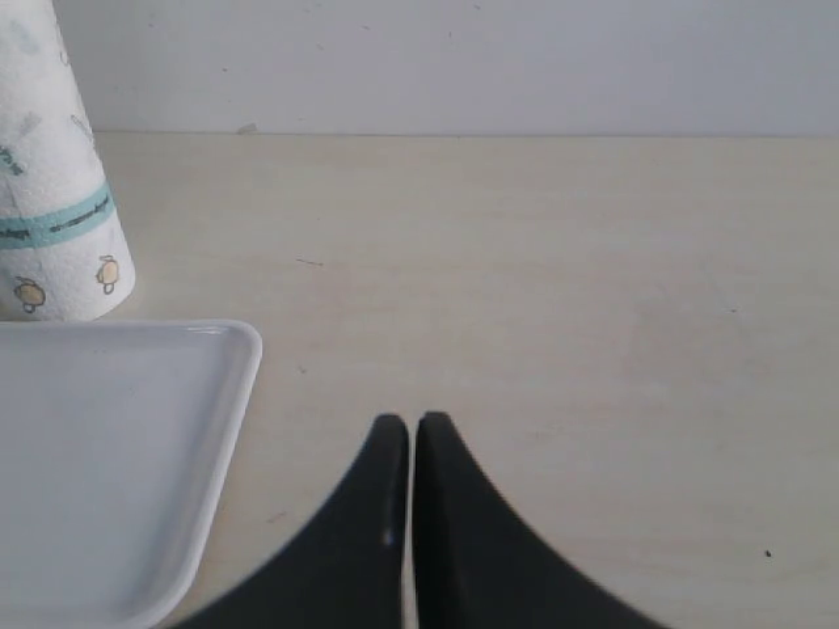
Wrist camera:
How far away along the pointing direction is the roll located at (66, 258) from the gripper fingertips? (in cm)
27.9
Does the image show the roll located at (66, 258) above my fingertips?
yes
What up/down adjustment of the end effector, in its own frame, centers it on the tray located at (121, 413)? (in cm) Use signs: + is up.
-11.7
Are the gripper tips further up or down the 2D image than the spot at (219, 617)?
up
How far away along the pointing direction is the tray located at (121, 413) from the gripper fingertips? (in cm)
21.0
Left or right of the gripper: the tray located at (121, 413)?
left
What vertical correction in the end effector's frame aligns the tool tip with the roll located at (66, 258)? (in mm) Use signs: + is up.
-50
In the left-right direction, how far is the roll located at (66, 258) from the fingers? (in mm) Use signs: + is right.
-210
